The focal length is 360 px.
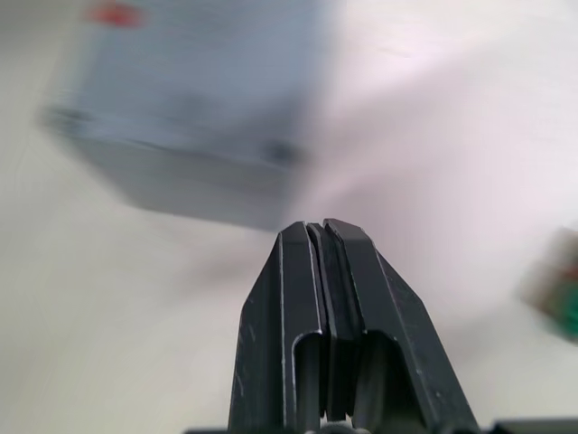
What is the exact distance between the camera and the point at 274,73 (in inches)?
4.10

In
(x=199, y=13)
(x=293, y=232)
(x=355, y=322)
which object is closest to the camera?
(x=355, y=322)

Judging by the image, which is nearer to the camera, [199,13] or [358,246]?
[358,246]

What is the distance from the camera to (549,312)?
137 mm

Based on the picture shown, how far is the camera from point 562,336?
0.13 m

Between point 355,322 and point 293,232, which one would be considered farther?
point 293,232

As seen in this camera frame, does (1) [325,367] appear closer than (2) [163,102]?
Yes

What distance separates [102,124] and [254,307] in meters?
0.07

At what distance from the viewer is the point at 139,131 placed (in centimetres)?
9.3

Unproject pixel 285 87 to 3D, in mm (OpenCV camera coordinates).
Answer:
(-1, -37, 103)

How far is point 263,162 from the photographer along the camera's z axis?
9.4 centimetres

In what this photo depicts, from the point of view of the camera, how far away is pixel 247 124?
98mm

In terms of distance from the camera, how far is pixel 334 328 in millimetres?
61

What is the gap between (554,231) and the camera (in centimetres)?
14.7

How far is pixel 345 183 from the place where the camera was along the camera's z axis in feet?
0.48

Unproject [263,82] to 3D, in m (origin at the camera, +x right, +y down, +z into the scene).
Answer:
(-0.008, -0.039, 0.103)

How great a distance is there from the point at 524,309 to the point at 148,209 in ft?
0.51

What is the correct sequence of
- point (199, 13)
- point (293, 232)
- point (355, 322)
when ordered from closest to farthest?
point (355, 322) < point (293, 232) < point (199, 13)

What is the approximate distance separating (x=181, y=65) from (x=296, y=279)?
74mm

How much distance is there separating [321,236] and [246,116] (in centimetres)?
4.0

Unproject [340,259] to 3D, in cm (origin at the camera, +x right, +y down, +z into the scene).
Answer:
(1.0, 0.9, 7.3)

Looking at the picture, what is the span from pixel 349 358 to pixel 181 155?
66 mm
